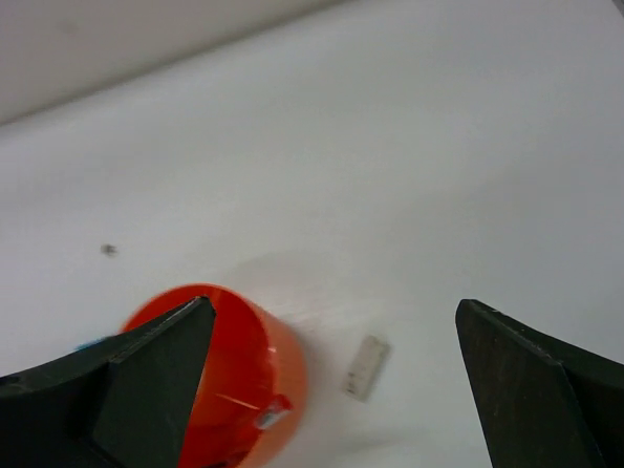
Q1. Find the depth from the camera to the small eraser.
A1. About 36.5cm

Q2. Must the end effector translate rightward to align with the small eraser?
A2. Yes

